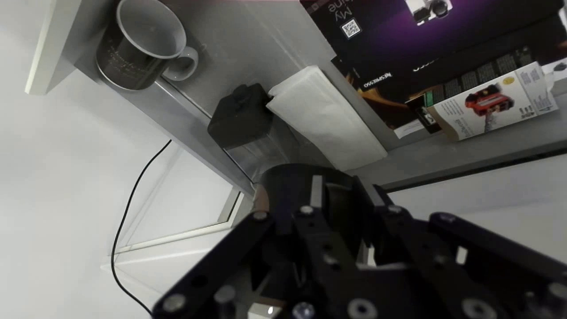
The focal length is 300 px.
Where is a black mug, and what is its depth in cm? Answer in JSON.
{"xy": [129, 53], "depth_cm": 38.0}
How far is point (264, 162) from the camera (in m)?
0.50
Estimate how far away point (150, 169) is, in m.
1.11
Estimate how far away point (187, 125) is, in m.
0.55
